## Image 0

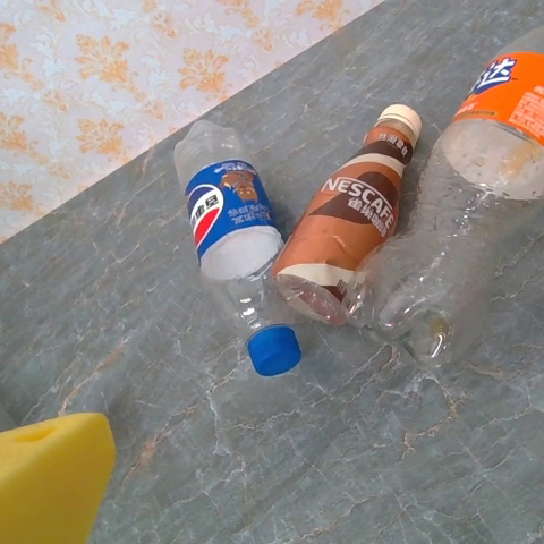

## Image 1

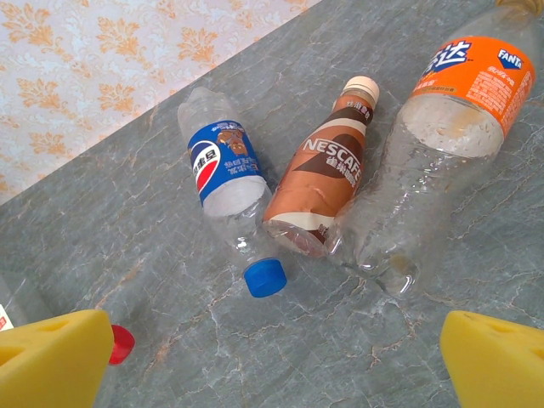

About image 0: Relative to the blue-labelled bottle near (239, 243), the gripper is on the right.
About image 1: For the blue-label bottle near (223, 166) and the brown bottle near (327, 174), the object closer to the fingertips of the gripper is the brown bottle.
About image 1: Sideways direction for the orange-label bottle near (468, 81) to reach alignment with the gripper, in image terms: left.
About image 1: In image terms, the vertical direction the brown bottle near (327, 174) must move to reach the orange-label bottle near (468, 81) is up.
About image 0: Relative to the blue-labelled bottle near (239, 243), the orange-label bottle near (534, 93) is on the right in the image.
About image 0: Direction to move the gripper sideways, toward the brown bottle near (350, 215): right.
